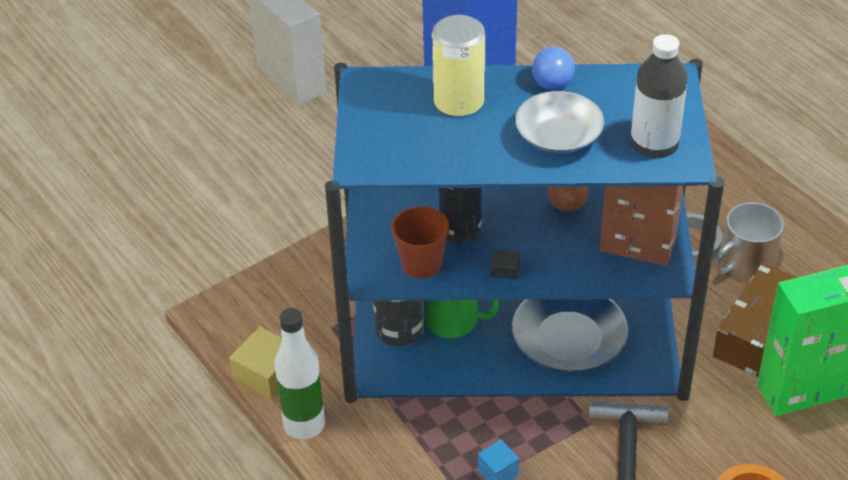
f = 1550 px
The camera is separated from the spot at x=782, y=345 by 7 ft.
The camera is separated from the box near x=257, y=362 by 7 ft.
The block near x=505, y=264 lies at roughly 7 ft from the camera.
